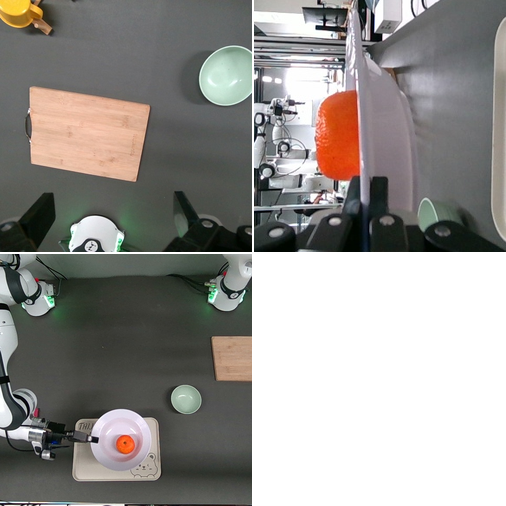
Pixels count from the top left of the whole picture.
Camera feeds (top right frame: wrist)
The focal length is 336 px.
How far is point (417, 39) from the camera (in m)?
0.872
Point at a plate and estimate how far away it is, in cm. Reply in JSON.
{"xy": [385, 125], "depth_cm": 17.8}
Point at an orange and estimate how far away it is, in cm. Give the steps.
Pixel: (336, 136)
Opposite edges: (335, 93), (338, 180)
Size in pixels = √((338 - 335)² + (180 - 93)²) = 87 px
True size ≈ 5.9 cm
Distance = focal length × true size / size in pixels = 336 × 5.9 / 87 = 22.8 cm
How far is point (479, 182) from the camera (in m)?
0.495
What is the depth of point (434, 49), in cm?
73.0
